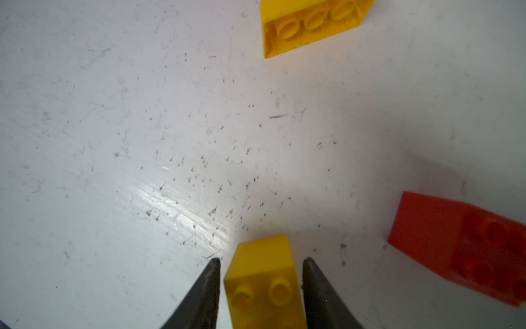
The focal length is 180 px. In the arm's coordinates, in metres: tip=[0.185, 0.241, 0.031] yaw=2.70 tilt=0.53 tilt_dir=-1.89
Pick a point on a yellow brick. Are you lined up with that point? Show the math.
Yellow brick: pixel (262, 289)
Going straight down, the gripper lands at: (262, 267)
Offset right in the image ≈ 0.001 m
Offset up in the image ≈ 0.000 m
Image right, in the arm's axes = (cos(yaw), sin(yaw)) = (cos(2.70), sin(2.70)) = (-0.904, 0.427)
Image up, in the arm's axes = (-sin(yaw), cos(yaw)) = (-0.427, -0.904)
Move = offset right * image right + offset up * image up = 0.001 * (-0.904, 0.427) + 0.000 * (-0.427, -0.904) = (-0.001, 0.000) m
New position = tip + move = (0.185, 0.241) + (-0.001, 0.000) = (0.184, 0.241) m
Length of the move = sqrt((-0.001)^2 + 0.000^2) = 0.001 m
Lined up (within 0.02 m)? 0.001 < 0.02, so yes
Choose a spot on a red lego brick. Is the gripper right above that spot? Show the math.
Red lego brick: pixel (468, 243)
Going straight down, the gripper lands at: (262, 267)
Offset right in the image ≈ 0.088 m
Offset up in the image ≈ 0.018 m
Image right, in the arm's axes = (cos(yaw), sin(yaw)) = (cos(2.70), sin(2.70)) = (-0.904, 0.427)
Image up, in the arm's axes = (-sin(yaw), cos(yaw)) = (-0.427, -0.904)
Move = offset right * image right + offset up * image up = 0.088 * (-0.904, 0.427) + 0.018 * (-0.427, -0.904) = (-0.087, 0.021) m
New position = tip + move = (0.185, 0.241) + (-0.087, 0.021) = (0.098, 0.262) m
Length of the move = sqrt((-0.087)^2 + 0.021^2) = 0.089 m
Lined up (within 0.02 m)? 0.089 >= 0.02, so no
